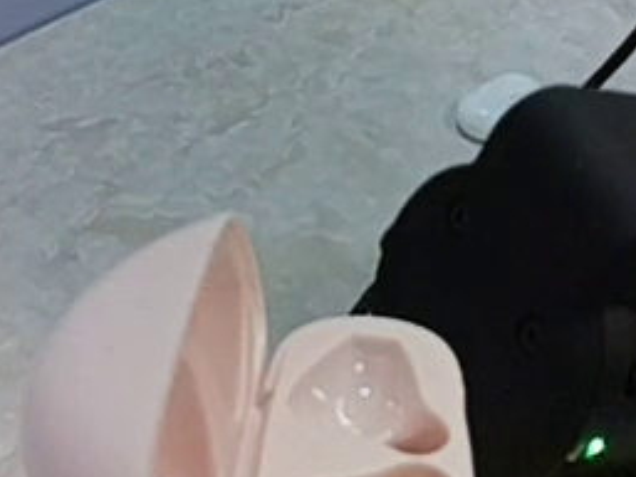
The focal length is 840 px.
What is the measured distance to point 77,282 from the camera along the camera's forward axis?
0.414 metres

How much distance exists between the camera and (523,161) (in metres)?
0.129

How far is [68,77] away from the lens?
0.542m

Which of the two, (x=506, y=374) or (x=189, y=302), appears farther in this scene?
(x=506, y=374)

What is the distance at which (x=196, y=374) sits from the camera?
0.075 metres

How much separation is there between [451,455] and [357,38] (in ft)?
1.772

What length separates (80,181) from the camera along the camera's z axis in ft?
1.539

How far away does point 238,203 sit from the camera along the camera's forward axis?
1.519ft

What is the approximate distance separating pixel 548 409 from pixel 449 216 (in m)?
0.039

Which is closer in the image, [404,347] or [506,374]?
[404,347]

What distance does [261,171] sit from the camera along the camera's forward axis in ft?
1.586

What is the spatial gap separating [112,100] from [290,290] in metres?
0.196

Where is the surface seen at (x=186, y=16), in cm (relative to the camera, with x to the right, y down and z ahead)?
(-9.8, -16.4, 60.5)

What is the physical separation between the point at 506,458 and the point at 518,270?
3.0cm

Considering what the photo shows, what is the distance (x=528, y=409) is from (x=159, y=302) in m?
0.073

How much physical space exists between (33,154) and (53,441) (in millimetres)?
449

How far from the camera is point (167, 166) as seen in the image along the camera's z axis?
1.579ft

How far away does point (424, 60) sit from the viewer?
0.577 metres

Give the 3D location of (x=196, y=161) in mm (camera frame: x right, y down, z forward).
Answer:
(-70, -44, 485)

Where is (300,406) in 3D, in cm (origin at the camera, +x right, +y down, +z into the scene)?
(-0.2, 1.7, 8.3)
